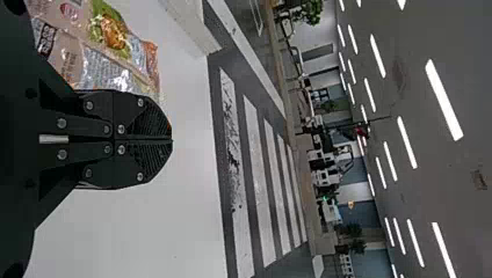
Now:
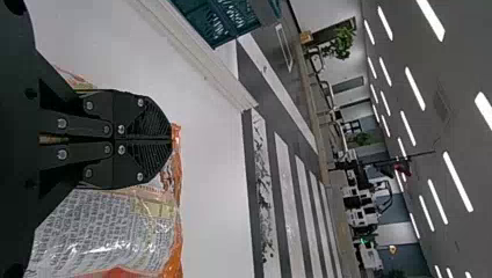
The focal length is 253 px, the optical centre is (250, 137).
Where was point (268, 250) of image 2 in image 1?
[237, 202]
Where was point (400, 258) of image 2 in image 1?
[357, 213]
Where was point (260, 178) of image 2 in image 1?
[229, 137]
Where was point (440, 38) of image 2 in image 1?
[401, 6]
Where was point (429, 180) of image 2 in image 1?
[385, 142]
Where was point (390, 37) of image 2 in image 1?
[358, 3]
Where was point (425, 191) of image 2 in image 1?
[380, 153]
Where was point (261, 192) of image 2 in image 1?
[230, 150]
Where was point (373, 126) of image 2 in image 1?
[340, 95]
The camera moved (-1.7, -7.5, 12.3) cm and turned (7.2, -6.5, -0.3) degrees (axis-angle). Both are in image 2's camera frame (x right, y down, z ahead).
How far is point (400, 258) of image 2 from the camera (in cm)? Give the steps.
Match in image 1: (357, 213)
Lens distortion: small
Without the rotation = (357, 213) rotated by (-7.2, 6.5, 0.3) degrees = (399, 256)
Parallax in y = 256 - 258 = -2 px, too small to triangulate
Depth ≈ 1212.7 cm
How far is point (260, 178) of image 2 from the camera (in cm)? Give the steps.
Match in image 1: (229, 137)
Lens distortion: small
Without the rotation = (229, 137) rotated by (-7.2, 6.5, 0.3) degrees = (258, 169)
Parallax in y = 169 - 178 = -9 px, too small to triangulate
Depth ≈ 259.7 cm
